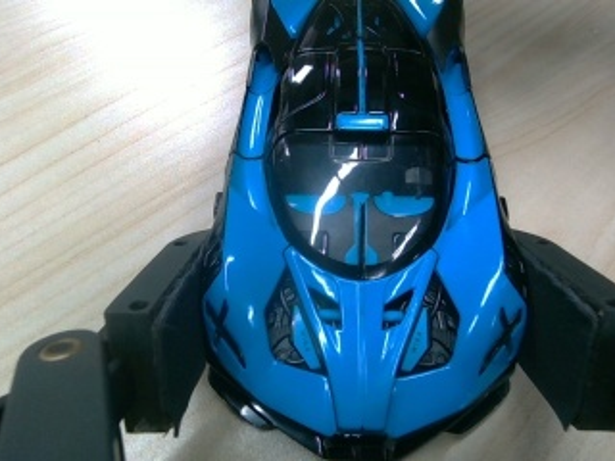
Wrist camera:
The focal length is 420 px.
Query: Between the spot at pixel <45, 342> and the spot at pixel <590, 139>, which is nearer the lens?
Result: The spot at pixel <45, 342>
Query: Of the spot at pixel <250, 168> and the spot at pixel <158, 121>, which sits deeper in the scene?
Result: The spot at pixel <158, 121>
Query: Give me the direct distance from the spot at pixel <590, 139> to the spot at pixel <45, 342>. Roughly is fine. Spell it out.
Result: One hundred fifty-six millimetres
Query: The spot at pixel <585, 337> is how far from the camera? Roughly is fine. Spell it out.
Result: Sixty-three millimetres
